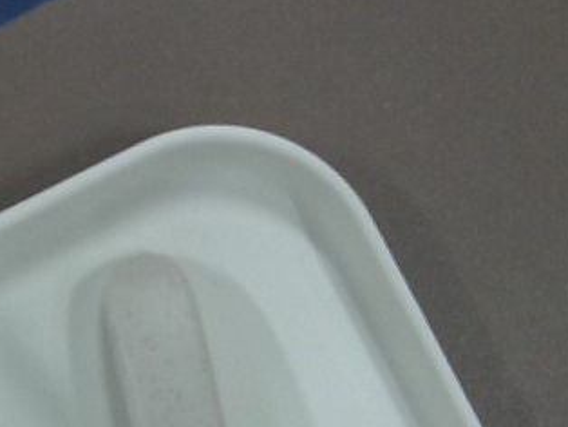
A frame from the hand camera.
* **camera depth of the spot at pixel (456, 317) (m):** 0.18
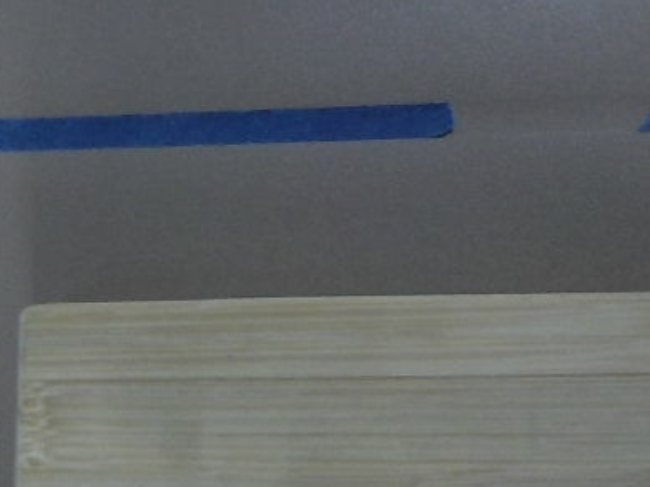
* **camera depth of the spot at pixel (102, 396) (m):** 0.21
